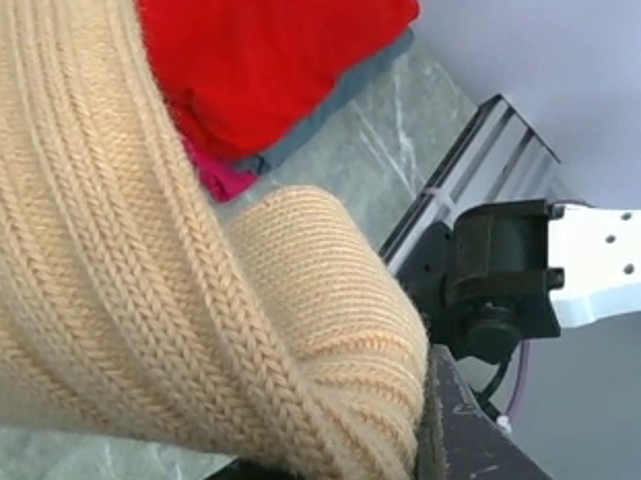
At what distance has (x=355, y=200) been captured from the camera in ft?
2.02

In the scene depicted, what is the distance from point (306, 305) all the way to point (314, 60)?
46.8cm

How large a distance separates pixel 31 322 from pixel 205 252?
0.02 metres

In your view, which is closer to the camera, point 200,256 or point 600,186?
point 200,256

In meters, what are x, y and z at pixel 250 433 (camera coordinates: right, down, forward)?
(-0.007, 0.020, 0.085)

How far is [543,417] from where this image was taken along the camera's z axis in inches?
25.18

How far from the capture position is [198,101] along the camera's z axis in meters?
0.49

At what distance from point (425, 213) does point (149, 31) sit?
259mm

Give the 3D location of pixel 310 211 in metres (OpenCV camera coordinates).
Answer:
(-0.001, -0.005, 0.136)

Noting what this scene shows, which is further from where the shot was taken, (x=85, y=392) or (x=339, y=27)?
(x=339, y=27)

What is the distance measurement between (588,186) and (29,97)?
76.7 cm

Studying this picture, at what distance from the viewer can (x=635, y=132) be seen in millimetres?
726

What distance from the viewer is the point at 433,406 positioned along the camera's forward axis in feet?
0.35

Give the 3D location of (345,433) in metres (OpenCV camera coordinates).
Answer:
(0.003, 0.021, 0.087)

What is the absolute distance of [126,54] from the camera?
93 millimetres

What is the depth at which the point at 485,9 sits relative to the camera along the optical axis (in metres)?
0.72

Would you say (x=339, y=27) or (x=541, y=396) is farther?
(x=541, y=396)

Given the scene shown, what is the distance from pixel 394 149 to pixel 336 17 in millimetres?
119

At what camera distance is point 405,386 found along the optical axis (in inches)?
4.47

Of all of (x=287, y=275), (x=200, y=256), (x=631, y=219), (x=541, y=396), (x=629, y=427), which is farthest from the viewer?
(x=629, y=427)

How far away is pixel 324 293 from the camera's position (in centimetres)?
12.0

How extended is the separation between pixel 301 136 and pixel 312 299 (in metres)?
0.45

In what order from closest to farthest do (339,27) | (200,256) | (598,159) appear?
(200,256) → (339,27) → (598,159)
